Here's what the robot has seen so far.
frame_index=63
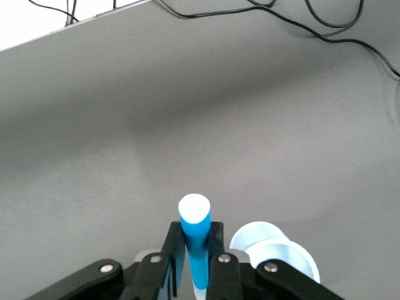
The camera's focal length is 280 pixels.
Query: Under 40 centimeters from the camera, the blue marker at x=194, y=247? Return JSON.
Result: {"value": true}
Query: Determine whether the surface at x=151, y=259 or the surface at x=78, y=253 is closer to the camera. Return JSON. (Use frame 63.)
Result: {"value": "surface at x=151, y=259"}
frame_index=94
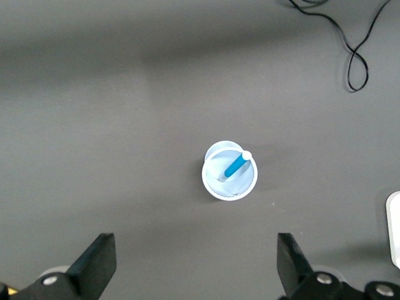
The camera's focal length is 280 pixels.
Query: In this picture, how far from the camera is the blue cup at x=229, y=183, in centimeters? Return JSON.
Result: {"value_cm": 52.5}
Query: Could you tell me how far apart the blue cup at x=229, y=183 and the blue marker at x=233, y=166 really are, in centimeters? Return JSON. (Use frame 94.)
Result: {"value_cm": 6.6}
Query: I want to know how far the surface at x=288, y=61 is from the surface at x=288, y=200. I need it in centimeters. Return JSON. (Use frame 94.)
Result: {"value_cm": 27.4}
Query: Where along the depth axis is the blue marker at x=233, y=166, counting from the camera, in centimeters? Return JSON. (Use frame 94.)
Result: {"value_cm": 46.9}
